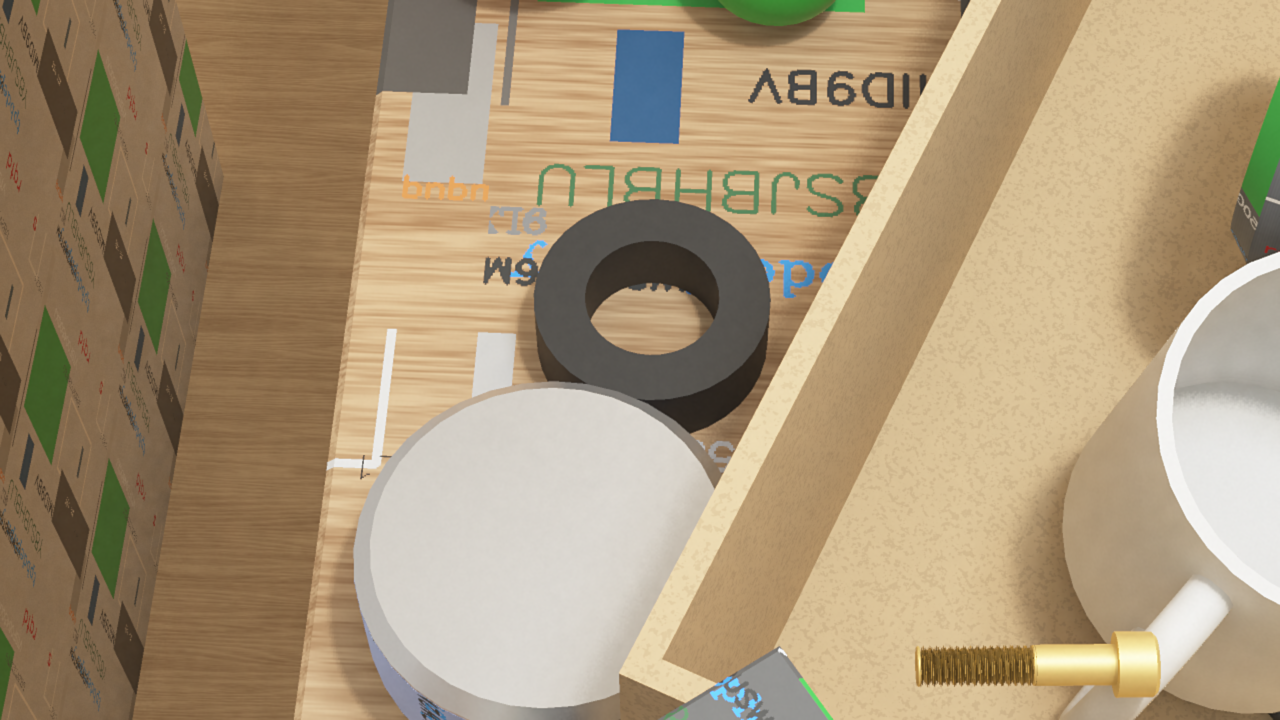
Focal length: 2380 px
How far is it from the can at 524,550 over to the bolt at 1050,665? 12.3 cm
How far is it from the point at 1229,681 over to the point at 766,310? 13.8 cm
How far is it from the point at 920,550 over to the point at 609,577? 8.1 cm
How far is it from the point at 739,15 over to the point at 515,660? 19.9 cm
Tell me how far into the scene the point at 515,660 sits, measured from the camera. 50.2 cm
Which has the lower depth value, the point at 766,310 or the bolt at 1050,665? the bolt at 1050,665
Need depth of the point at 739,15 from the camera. 61.9 cm
